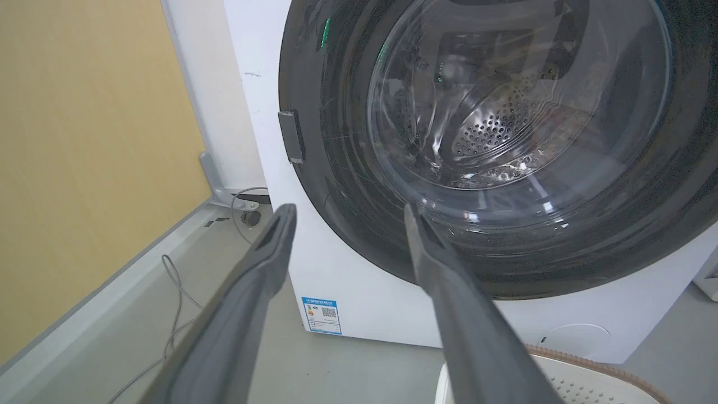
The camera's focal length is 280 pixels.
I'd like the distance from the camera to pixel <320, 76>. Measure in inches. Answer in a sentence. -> Along the camera's viewing axis, pixel <320, 76> is 11.3 in out.
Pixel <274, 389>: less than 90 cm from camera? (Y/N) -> Y
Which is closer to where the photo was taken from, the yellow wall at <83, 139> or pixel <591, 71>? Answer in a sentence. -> The nearer to the camera, of the yellow wall at <83, 139> and pixel <591, 71>, is pixel <591, 71>.
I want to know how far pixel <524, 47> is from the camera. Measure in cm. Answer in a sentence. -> From the viewpoint of this photo, pixel <524, 47> is 28.8 cm away.
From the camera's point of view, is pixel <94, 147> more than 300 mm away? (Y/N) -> Y
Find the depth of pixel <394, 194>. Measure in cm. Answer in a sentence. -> Pixel <394, 194> has a depth from the camera of 37.3 cm.
